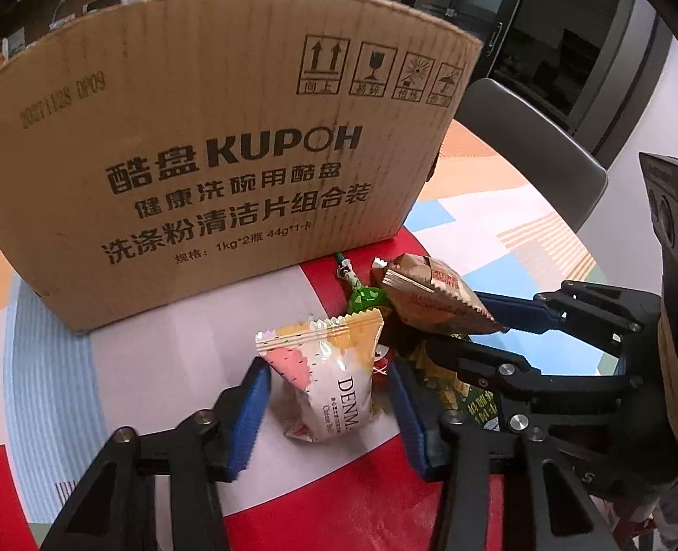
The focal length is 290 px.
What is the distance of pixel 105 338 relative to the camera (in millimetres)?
123

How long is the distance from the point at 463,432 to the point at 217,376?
0.382ft

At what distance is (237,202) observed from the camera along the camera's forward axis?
0.368ft

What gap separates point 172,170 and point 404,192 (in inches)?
4.93

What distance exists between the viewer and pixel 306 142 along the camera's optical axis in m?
0.105

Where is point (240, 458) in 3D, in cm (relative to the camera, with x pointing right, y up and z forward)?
(-2.9, -5.4, 6.9)

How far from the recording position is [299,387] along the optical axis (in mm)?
99

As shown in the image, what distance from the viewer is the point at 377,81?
0.092 metres

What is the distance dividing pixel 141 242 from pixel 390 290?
0.109 meters

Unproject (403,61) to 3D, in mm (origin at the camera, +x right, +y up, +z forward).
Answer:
(26, 85, 88)

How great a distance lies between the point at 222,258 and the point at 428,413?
0.116 m

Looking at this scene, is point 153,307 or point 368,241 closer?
point 153,307

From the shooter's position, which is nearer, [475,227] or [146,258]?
[146,258]

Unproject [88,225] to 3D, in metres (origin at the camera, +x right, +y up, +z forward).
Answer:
(-0.095, 0.021, 0.077)

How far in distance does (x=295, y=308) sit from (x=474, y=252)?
16.1 centimetres

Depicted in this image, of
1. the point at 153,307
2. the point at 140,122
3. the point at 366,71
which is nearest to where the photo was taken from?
the point at 140,122

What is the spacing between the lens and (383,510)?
0.345 feet

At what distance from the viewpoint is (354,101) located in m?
0.097

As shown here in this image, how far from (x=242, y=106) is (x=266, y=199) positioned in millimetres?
46

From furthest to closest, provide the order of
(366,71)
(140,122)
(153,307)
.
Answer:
(153,307), (366,71), (140,122)

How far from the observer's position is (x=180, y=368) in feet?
0.417

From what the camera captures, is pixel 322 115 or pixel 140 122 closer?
pixel 140 122

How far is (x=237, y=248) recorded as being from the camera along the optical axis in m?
0.135
